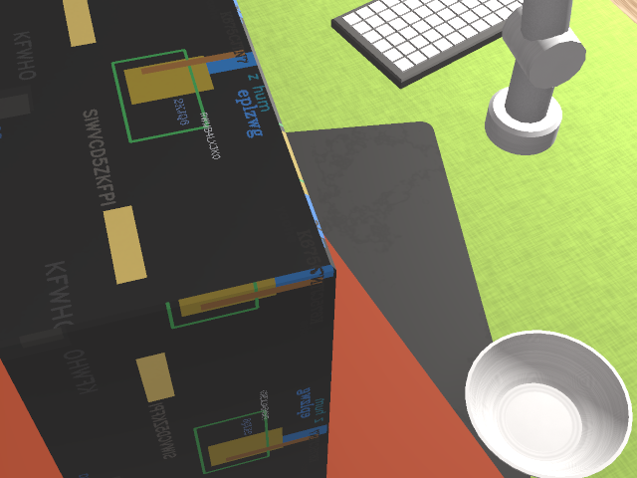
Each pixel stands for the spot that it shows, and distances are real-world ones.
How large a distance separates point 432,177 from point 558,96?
7.59 inches

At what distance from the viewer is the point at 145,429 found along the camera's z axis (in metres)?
0.179

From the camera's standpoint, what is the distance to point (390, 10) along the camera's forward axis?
107.0 centimetres

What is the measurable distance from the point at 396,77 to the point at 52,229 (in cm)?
87.7

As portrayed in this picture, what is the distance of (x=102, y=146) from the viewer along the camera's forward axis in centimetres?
17.0

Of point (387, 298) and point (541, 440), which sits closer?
point (541, 440)

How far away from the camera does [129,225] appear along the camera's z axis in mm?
159

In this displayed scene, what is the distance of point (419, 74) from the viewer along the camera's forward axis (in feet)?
3.326

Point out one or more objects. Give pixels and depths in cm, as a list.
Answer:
- bowl (548, 404): 77.6 cm

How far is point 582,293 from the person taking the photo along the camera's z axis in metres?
0.852

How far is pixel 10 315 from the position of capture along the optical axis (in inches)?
5.81

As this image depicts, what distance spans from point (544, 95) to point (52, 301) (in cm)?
81.8

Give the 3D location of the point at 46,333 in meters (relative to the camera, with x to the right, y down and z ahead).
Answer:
(-0.043, 0.015, 0.146)

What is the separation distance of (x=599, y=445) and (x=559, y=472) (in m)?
0.043

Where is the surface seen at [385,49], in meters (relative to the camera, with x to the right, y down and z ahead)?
(0.076, -0.213, 1.029)

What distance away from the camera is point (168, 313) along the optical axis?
150 millimetres

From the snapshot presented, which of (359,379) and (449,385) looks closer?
(359,379)
